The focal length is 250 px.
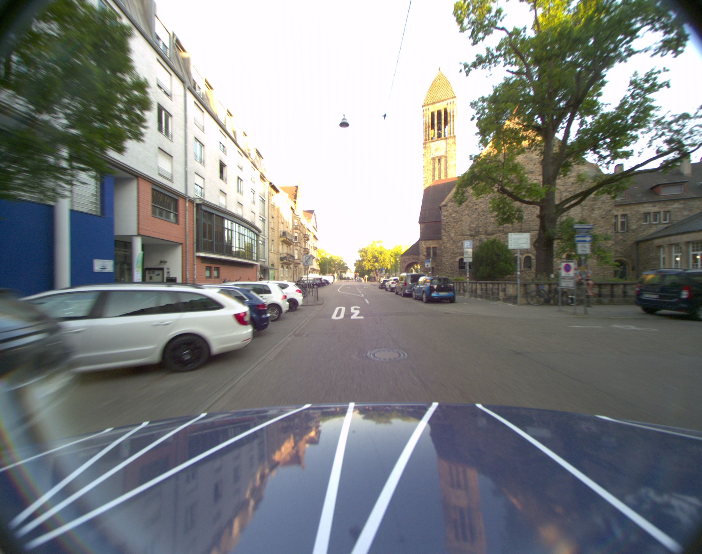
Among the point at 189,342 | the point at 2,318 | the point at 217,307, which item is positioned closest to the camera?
the point at 2,318

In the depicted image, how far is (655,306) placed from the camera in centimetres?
931

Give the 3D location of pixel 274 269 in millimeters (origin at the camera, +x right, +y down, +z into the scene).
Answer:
(-12366, -1604, 39101)

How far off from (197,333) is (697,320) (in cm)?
1509

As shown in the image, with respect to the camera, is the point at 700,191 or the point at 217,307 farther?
the point at 700,191

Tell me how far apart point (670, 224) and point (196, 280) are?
44.7 metres

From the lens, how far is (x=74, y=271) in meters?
11.3

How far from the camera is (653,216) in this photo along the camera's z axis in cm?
2857

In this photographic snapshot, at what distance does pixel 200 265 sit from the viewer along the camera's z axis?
1966cm

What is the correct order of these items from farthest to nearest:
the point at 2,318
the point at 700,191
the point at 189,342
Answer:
the point at 700,191, the point at 189,342, the point at 2,318

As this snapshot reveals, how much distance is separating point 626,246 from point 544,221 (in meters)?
21.9

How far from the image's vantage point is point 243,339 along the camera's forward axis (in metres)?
4.61

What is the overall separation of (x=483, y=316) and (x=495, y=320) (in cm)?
124

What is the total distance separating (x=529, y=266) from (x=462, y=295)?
22873 millimetres

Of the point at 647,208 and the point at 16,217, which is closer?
the point at 16,217

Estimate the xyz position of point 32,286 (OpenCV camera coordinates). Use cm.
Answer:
(-1297, 26, 998)

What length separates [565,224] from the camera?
553 inches

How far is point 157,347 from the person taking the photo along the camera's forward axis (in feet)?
12.7

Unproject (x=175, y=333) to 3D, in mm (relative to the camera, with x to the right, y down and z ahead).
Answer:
(-2861, 866, 3986)

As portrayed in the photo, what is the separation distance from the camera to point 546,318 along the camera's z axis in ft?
31.7

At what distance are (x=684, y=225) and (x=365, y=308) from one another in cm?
3060

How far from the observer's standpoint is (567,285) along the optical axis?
10.0 meters

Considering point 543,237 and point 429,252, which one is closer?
point 543,237
